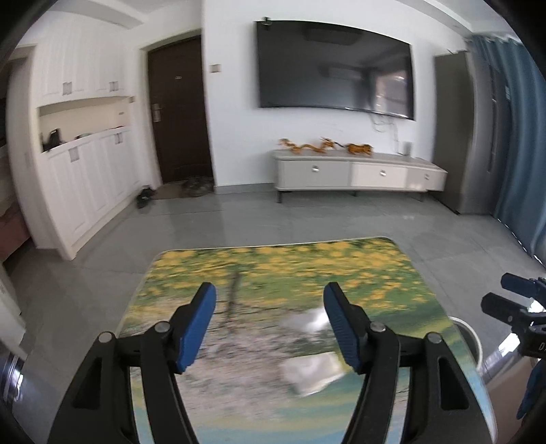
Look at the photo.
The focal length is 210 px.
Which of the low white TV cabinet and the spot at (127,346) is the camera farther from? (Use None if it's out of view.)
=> The low white TV cabinet
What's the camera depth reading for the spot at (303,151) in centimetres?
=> Roughly 170 centimetres
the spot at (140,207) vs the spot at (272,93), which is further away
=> The spot at (140,207)
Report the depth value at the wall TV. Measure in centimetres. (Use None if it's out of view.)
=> Roughly 137 centimetres
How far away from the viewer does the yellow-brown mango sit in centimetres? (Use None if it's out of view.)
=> None
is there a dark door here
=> Yes
